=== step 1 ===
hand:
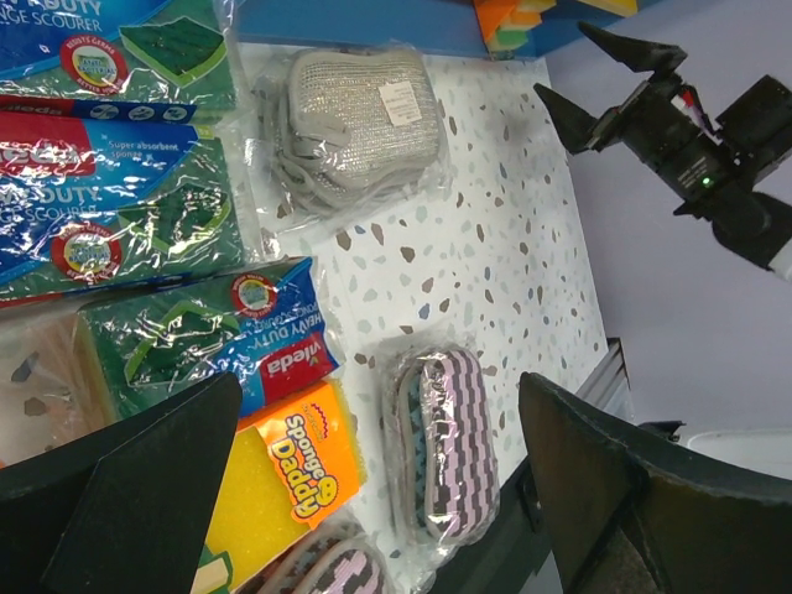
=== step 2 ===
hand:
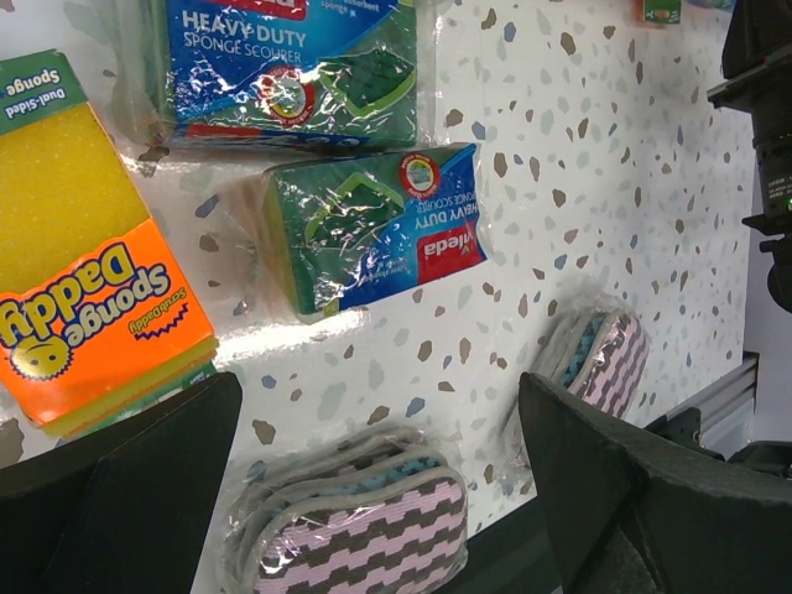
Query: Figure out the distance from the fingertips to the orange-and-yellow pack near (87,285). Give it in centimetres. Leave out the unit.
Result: 11.2
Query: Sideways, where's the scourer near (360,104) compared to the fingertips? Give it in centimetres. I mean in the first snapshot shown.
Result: left by 2.0
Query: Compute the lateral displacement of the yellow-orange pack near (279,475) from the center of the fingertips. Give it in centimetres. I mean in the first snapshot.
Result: left by 5.7
